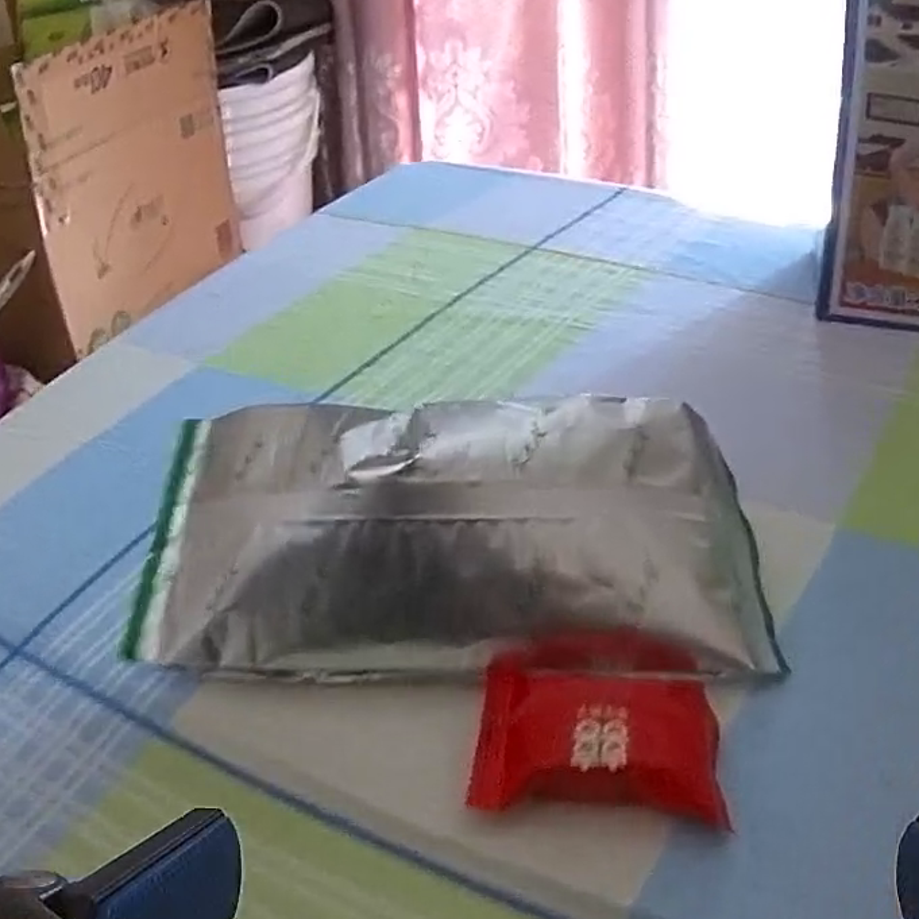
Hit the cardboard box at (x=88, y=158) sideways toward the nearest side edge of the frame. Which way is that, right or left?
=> Left.
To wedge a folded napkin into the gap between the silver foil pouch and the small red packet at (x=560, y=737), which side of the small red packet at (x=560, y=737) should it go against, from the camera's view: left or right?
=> Left.
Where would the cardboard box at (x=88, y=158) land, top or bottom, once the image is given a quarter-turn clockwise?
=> Top.
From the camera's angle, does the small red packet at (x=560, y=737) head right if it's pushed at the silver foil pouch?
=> No.
